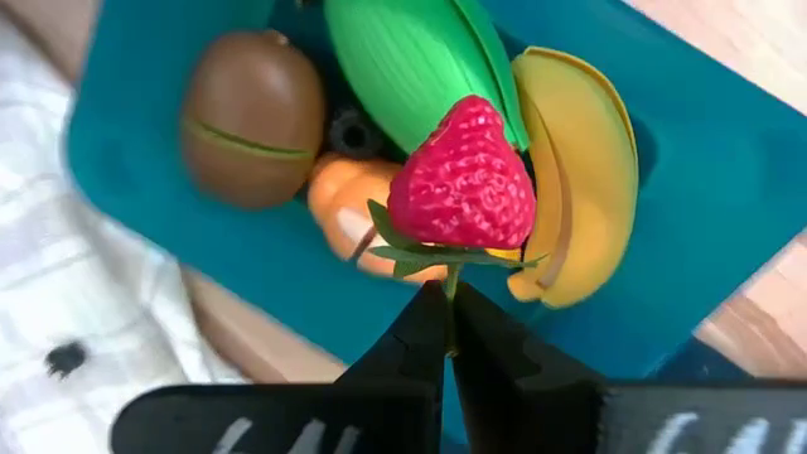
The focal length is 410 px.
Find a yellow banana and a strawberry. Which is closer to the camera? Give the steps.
Yellow banana: pixel (573, 107), depth ~ 13.2 cm
Strawberry: pixel (460, 202), depth ~ 8.5 cm
Comparison: 8.5 < 13.2
Closer to the camera: strawberry
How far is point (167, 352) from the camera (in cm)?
20.3
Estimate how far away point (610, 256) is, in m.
0.143
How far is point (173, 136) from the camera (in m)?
0.153
